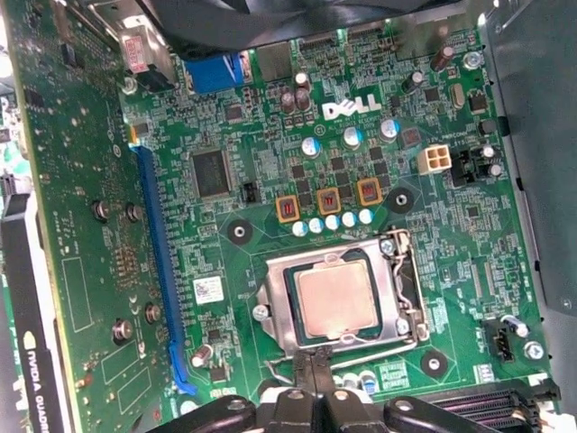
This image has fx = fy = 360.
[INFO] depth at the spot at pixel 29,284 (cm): 9.7
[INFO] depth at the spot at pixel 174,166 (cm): 16.8
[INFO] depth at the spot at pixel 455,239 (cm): 16.0
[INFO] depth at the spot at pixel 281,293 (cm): 16.0
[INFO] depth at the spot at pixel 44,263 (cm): 9.7
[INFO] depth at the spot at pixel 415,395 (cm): 16.1
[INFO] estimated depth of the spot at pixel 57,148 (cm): 10.6
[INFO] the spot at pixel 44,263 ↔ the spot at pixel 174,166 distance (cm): 8.2
